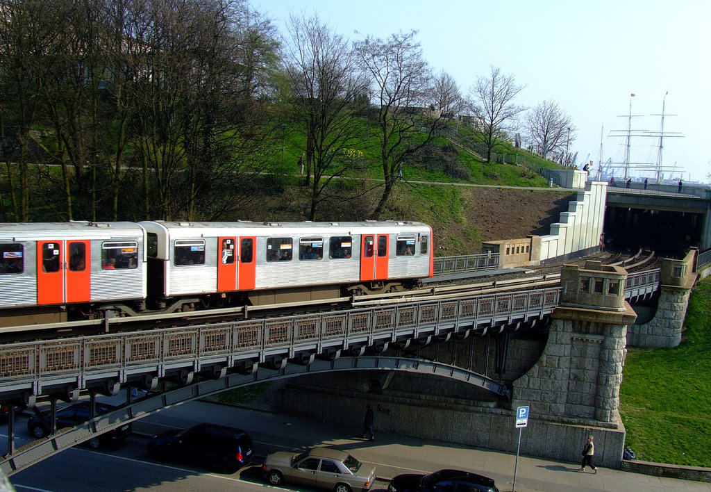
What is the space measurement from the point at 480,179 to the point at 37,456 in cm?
4448

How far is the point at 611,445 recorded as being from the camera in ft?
74.9

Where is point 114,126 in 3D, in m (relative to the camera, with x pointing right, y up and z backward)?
(-13.65, 6.78, -33.84)

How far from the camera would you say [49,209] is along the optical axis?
31797mm

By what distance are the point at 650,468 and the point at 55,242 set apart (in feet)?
70.8

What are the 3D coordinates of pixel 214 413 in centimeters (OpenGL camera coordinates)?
(-617, -735, -2623)

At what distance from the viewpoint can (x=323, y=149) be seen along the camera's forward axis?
3825 cm

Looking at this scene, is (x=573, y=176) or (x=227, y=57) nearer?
(x=227, y=57)

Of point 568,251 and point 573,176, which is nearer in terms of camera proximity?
point 568,251

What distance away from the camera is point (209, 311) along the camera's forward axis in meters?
17.0

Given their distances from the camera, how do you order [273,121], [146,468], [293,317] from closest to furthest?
[293,317] < [146,468] < [273,121]

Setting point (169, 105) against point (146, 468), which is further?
point (169, 105)

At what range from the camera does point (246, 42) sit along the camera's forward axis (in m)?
32.7

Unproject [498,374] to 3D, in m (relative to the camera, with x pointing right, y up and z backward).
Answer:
(5.75, -5.16, -23.98)

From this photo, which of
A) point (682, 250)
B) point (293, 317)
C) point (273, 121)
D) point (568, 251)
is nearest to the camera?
point (293, 317)

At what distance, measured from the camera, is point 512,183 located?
52.6 metres

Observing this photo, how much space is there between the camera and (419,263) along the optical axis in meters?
24.4

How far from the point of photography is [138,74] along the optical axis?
2775 cm

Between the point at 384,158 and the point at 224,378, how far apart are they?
81.0ft

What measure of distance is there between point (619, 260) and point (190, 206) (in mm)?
29360

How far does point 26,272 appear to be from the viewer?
14727 mm

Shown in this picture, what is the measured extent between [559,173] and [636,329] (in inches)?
1008

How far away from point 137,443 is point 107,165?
13667 millimetres
